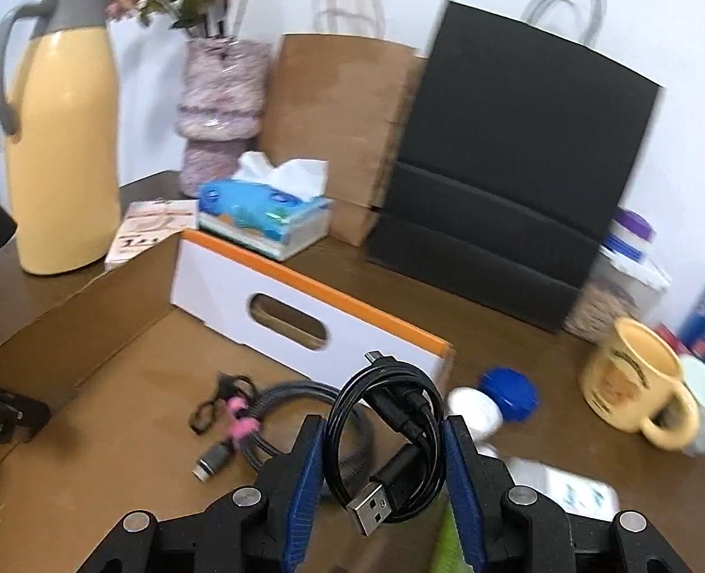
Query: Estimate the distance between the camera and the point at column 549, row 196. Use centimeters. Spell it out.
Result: thirty-five centimetres
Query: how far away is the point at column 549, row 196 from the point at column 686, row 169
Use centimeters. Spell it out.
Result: twenty-five centimetres
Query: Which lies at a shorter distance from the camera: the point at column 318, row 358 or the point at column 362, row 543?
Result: the point at column 362, row 543
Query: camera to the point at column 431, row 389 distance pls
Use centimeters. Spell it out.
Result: twelve centimetres
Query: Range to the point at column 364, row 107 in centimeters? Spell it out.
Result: forty-three centimetres
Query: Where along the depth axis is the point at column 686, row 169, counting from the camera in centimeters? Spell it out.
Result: thirty-five centimetres
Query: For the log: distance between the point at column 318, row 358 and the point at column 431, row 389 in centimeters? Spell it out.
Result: fifteen centimetres
